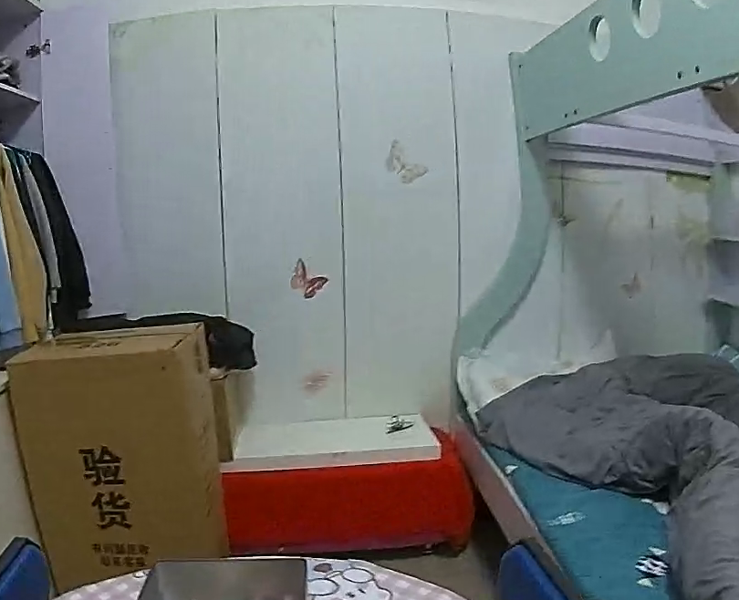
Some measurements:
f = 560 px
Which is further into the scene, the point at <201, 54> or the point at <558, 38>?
the point at <201, 54>
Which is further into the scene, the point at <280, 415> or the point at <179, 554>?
the point at <280, 415>
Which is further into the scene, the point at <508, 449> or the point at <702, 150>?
the point at <702, 150>
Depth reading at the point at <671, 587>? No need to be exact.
~0.9 m
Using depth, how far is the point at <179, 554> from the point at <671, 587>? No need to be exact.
~1.1 m
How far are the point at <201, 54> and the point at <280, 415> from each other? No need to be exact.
~1.3 m
